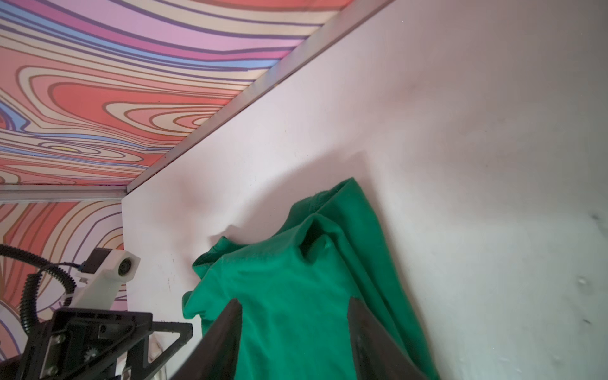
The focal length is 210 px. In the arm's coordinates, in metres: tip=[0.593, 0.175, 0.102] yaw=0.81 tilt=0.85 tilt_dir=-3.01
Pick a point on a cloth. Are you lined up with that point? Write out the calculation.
Cloth: pixel (296, 279)
Going straight down, the gripper lands at: (343, 277)
Gap right in the picture ≈ -0.036 m
Gap up in the picture ≈ -0.009 m
Picture right, in the arm's axes = (cos(yaw), sin(yaw)) = (cos(0.81), sin(0.81)) = (0.689, 0.724)
Picture up, in the arm's axes = (-sin(yaw), cos(yaw)) = (-0.724, 0.689)
Move = gap right × picture right + gap up × picture up = -0.036 × (0.689, 0.724) + (-0.009) × (-0.724, 0.689) = (-0.018, -0.032) m
New position = tip + move = (0.593, 0.175) + (-0.018, -0.032) = (0.575, 0.143) m
Distance to move = √((-0.018)² + (-0.032)²) = 0.037 m
Lined up (within 0.02 m)? 0.037 ≥ 0.02, so no
